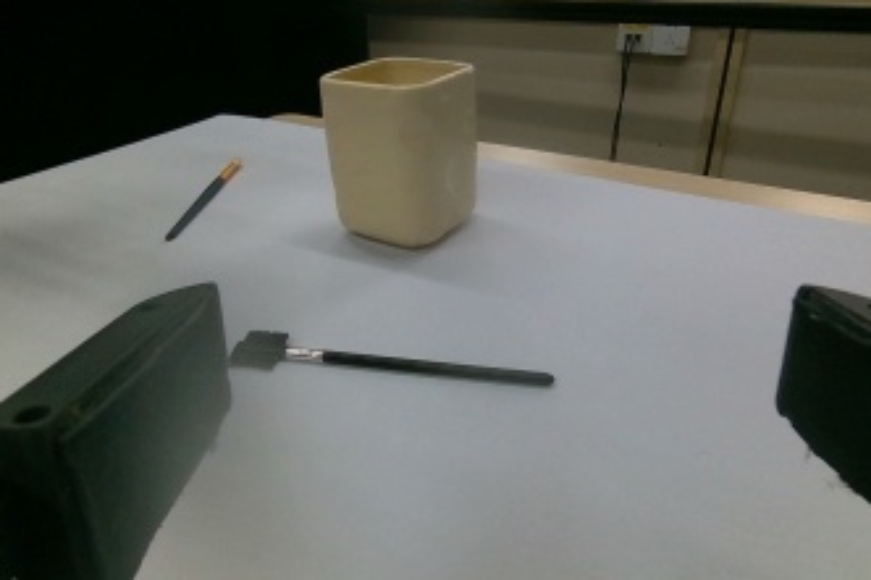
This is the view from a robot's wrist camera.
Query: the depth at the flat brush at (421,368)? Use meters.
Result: 0.282 meters.
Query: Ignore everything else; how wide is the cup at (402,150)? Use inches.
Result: 3.9 inches.
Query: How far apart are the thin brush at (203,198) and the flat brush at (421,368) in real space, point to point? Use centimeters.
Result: 30.1 centimeters.
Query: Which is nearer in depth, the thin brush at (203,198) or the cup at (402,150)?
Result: The cup.
